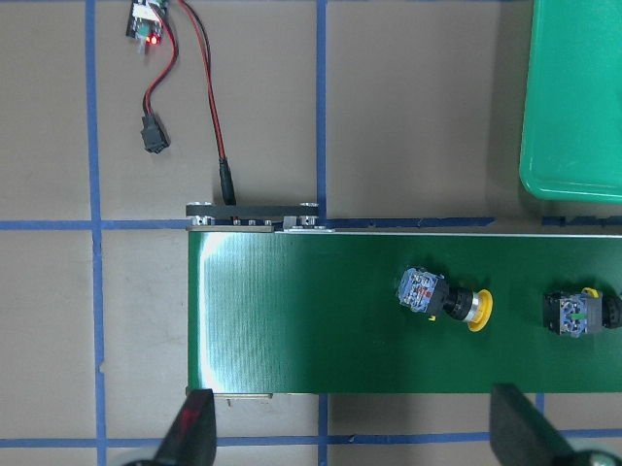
- Estimate the camera's range to the yellow button @ <445, 298>. (Unit: inches)
- about 15.4 inches
- Could you check if the green button @ <577, 315> is closer to the camera than 28 inches? (yes/no)
- yes
- What depth would a depth sensor at the camera report for point <589, 79>? (Unit: inches)
- about 18.0 inches
- In this picture, how far from the camera is point <17, 227>? (Unit: inches)
- about 18.2 inches
- Need depth of point <144, 351> from the camera. (Unit: inches)
- about 19.0 inches
- Q: distance between the yellow button @ <445, 298> and the green button @ <577, 315>? (Unit: inches)
- about 4.7 inches
- Tell me how far it is between point <144, 351> and point <393, 306>. (Unit: inches)
- about 10.7 inches
- How far off is point <583, 54> from point <589, 79>? (Unit: inches)
- about 1.0 inches
